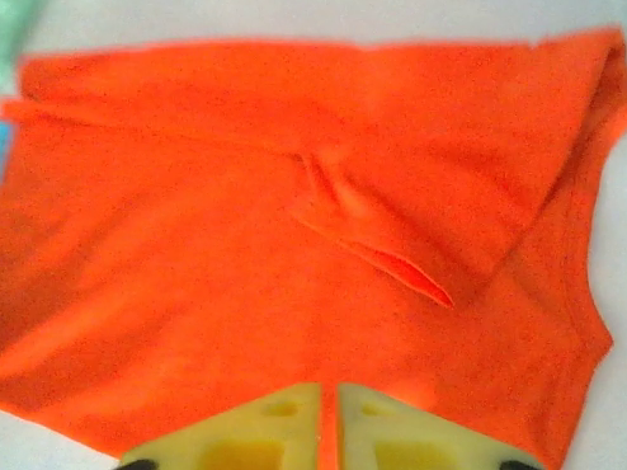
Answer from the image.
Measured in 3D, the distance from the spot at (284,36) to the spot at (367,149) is 14 cm.
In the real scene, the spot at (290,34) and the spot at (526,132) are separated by 22 cm, point to point.
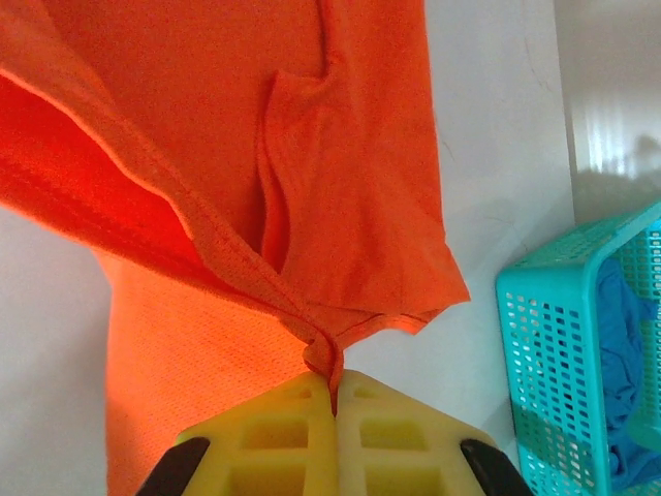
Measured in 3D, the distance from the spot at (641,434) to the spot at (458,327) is 35 cm.
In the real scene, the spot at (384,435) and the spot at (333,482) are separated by 2 cm, point to point.
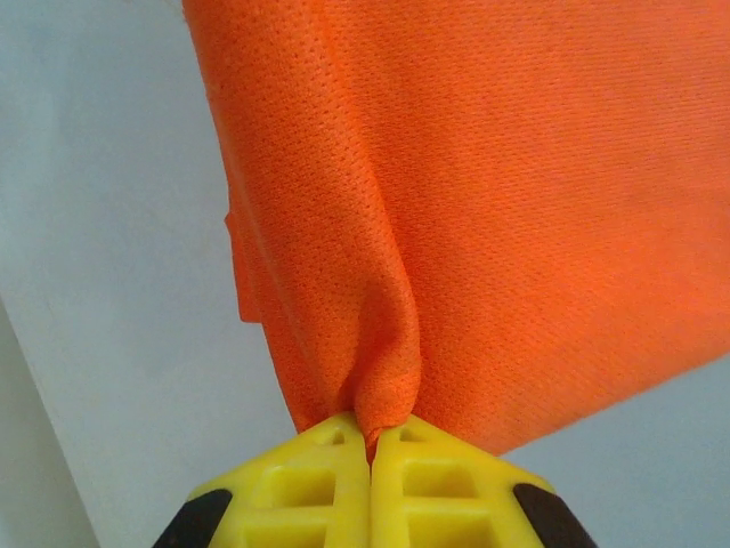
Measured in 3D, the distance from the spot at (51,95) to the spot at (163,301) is 15 cm.
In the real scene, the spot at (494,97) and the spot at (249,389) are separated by 22 cm, point to point.
